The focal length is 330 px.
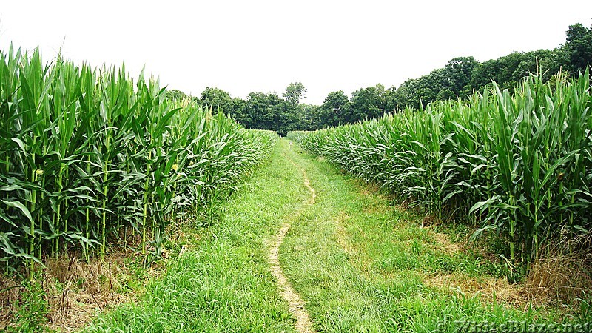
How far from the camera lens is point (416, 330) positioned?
2.98 metres

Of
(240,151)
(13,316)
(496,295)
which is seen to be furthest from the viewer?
(240,151)

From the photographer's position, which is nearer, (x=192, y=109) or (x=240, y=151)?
(x=192, y=109)

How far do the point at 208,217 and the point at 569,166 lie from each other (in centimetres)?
548

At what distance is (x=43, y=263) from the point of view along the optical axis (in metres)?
3.19

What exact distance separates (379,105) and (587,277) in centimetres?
6204

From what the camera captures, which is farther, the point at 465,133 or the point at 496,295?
the point at 465,133

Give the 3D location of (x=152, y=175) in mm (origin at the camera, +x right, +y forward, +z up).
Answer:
(-1828, 4234, -108)

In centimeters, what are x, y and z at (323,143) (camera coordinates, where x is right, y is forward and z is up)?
(165, 1978, 134)

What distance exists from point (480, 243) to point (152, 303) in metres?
4.55

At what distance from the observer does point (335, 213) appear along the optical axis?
753cm

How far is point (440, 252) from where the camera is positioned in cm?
495

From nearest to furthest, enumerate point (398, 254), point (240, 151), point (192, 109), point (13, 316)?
point (13, 316) < point (398, 254) < point (192, 109) < point (240, 151)

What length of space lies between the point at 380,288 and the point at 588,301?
193 centimetres

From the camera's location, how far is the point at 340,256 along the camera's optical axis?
4934 mm

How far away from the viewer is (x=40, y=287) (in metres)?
2.98

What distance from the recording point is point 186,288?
145 inches

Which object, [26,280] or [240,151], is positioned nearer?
[26,280]

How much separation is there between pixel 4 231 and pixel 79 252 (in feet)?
2.50

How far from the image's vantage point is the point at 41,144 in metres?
3.11

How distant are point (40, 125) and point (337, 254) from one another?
393cm

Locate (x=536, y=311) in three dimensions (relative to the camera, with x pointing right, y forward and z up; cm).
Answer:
(232, 322, -141)

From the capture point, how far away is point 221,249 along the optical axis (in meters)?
5.00
